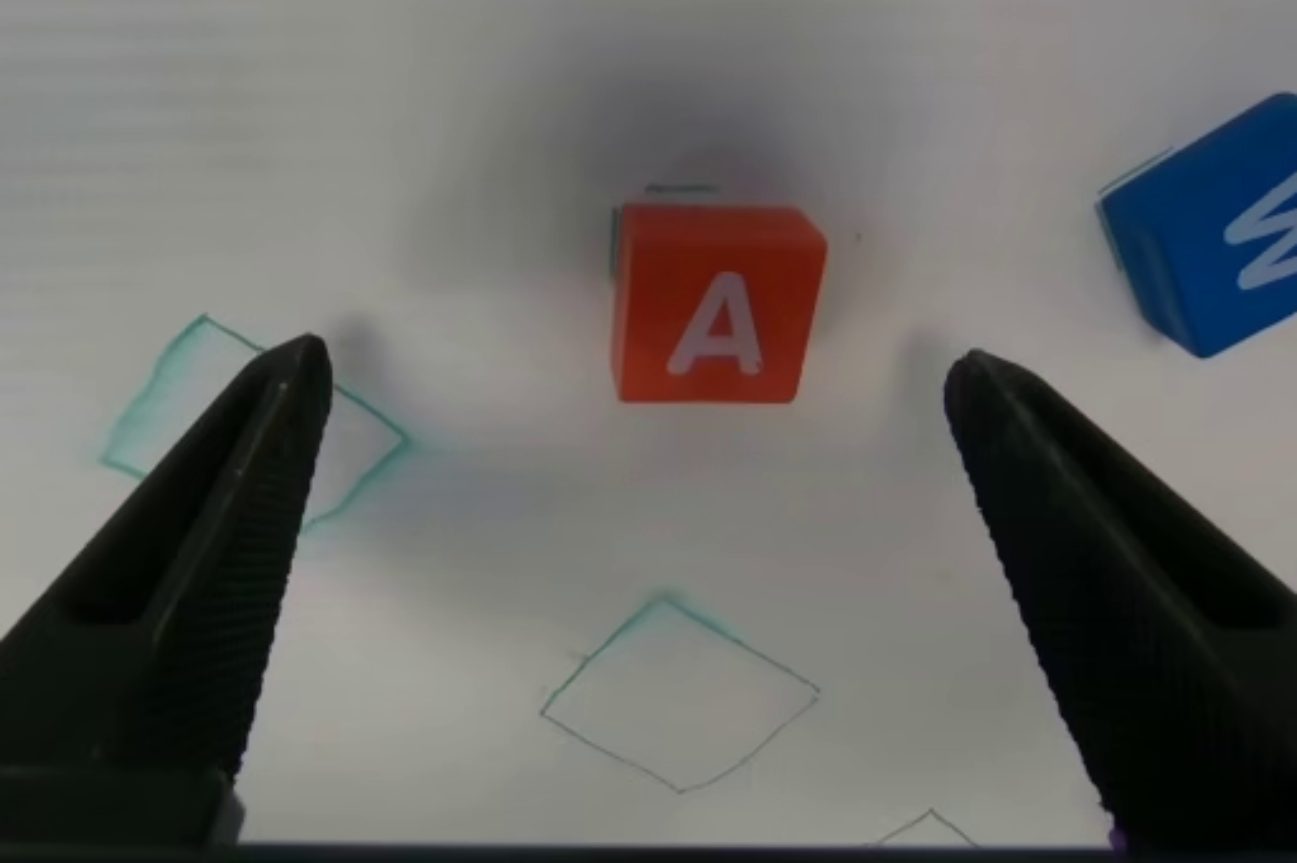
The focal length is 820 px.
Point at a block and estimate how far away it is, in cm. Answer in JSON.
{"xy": [717, 305], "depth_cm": 12.5}
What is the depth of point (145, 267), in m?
0.13
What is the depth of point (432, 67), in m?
0.12
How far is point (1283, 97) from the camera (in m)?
0.13
